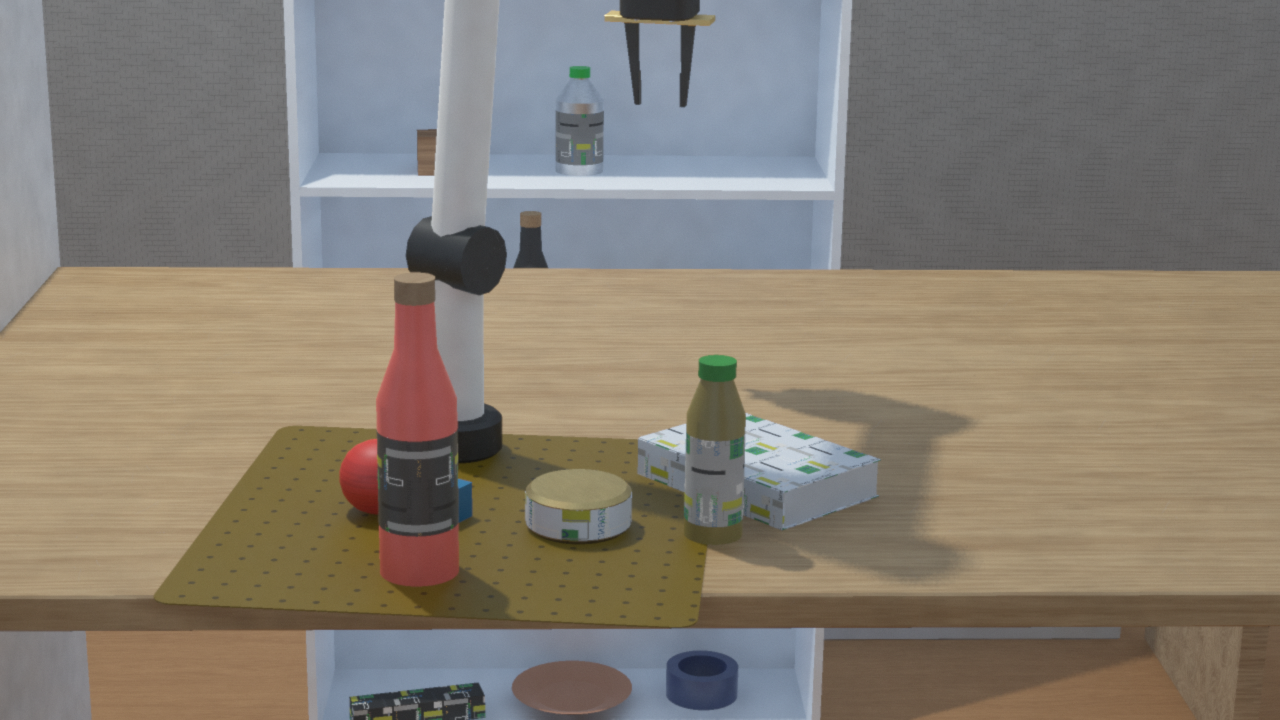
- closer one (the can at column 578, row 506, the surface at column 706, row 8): can at column 578, row 506
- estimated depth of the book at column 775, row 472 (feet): 5.6
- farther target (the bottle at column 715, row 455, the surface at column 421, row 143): surface at column 421, row 143
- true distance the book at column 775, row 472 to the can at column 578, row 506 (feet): 0.6
